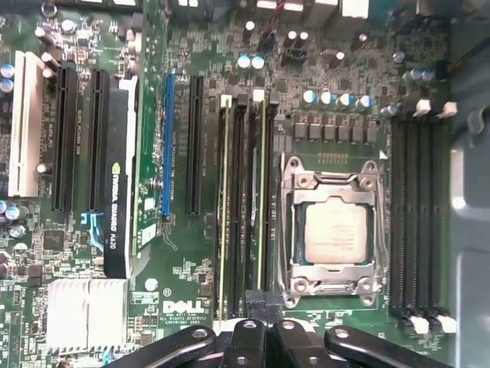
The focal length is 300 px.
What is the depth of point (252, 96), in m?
0.206
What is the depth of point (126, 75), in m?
0.198
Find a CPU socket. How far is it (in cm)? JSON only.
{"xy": [336, 234], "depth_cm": 20.4}
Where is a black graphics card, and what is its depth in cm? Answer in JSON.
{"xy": [115, 176], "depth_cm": 12.9}
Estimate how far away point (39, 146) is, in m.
0.187
